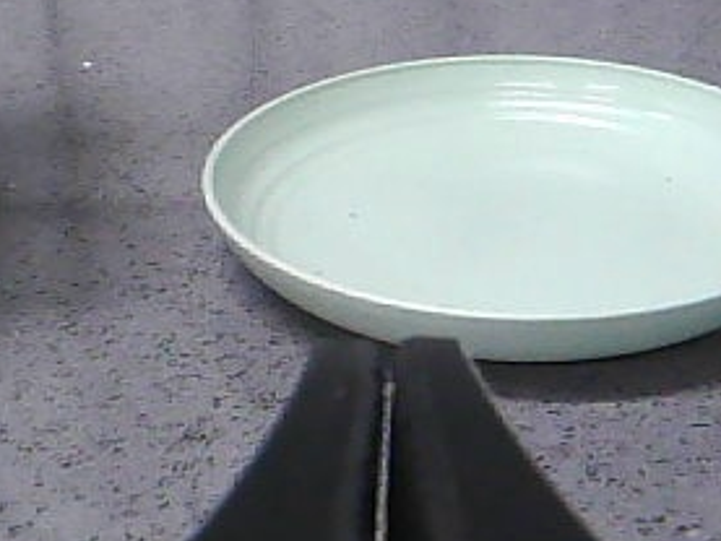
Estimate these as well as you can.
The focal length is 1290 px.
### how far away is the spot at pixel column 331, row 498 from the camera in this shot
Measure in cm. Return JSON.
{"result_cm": 9.0}

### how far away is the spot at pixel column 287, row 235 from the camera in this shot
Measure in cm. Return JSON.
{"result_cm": 41.6}

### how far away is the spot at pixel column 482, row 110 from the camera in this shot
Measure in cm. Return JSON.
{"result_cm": 48.7}

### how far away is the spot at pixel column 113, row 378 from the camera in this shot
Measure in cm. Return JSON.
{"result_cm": 36.5}

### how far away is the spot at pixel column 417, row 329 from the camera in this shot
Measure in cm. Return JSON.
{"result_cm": 34.2}

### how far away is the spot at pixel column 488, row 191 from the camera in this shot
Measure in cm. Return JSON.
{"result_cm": 44.5}

